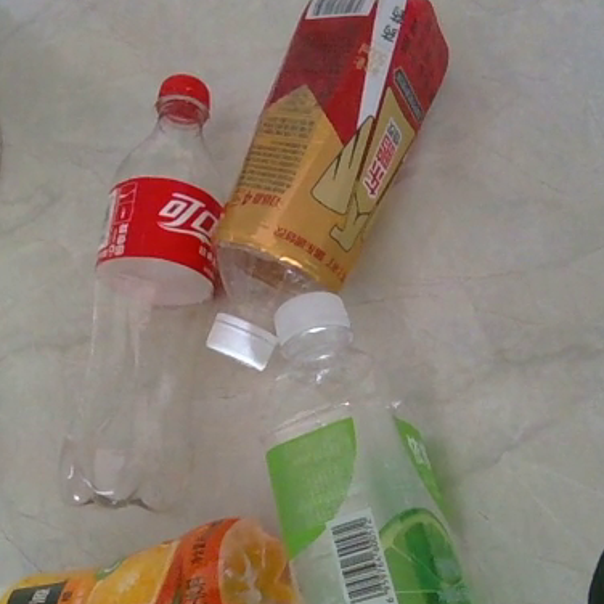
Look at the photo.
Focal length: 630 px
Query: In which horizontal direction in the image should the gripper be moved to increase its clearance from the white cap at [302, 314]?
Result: Left.
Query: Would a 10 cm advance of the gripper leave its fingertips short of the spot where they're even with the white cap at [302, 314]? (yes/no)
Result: Yes.
